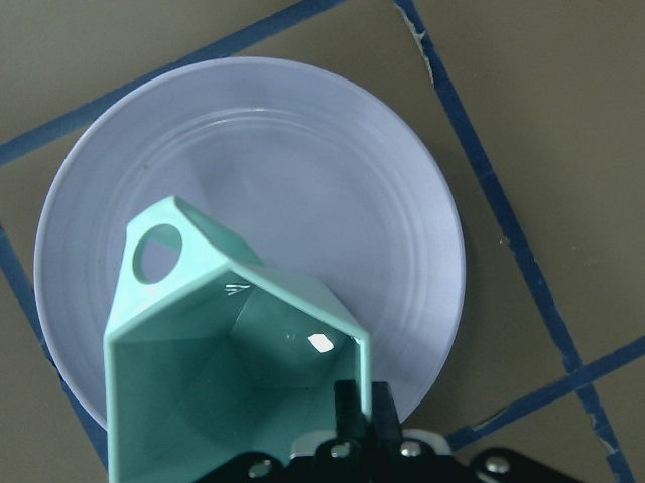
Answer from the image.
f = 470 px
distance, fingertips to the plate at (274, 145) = 5 inches.
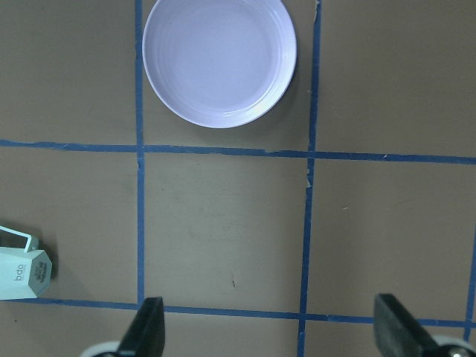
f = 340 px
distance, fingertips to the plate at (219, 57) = 15 inches.
